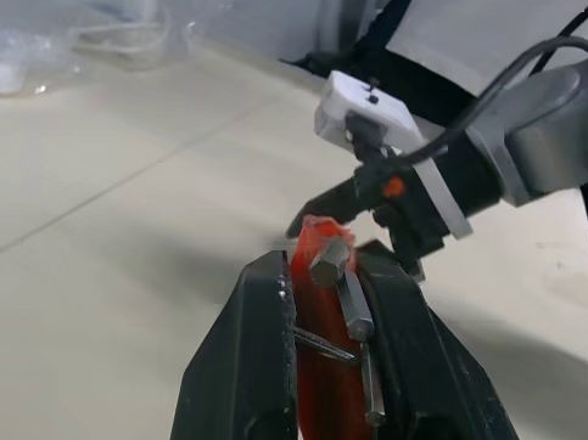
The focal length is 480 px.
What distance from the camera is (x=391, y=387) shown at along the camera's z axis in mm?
62

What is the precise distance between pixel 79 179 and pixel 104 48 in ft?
0.782

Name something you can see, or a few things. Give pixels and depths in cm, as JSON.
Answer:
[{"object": "holder", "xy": [323, 421], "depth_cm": 7.5}]

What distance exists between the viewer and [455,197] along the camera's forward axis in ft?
0.834

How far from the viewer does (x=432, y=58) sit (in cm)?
62.6

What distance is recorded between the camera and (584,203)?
618mm

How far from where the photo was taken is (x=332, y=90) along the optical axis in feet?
0.873

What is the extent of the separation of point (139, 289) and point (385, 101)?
0.592ft

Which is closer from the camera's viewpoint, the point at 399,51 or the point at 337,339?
the point at 337,339

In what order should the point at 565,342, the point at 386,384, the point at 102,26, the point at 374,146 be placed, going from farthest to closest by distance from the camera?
the point at 102,26
the point at 565,342
the point at 374,146
the point at 386,384

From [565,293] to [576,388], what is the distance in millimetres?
118

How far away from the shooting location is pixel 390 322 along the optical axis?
6.9 cm

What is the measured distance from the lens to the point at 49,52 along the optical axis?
41.7cm

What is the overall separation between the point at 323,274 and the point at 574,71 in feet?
0.761

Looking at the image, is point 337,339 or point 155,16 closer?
point 337,339

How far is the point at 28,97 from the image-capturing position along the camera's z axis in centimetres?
43.5

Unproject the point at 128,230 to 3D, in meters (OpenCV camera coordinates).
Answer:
(-0.109, 0.007, 0.312)

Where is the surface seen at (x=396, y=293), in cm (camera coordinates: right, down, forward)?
(1.6, 1.2, 7.6)
